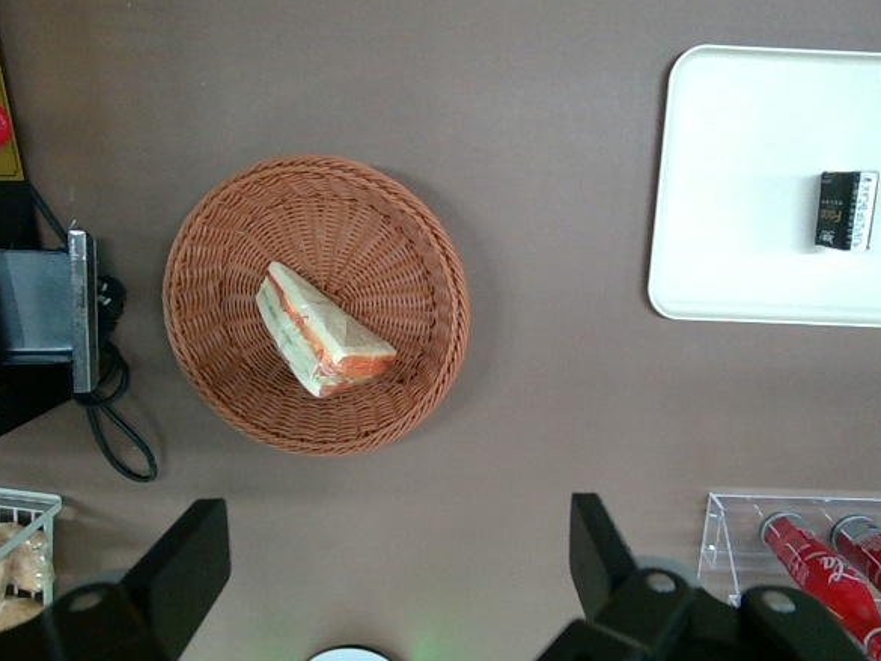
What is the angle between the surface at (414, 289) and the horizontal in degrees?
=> 2°
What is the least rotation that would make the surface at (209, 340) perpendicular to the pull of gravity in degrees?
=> 56°
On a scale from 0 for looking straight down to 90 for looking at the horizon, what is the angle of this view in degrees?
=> 16°
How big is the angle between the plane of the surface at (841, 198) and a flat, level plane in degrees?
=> 87°
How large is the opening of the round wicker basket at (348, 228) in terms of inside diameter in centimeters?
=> 27 centimeters
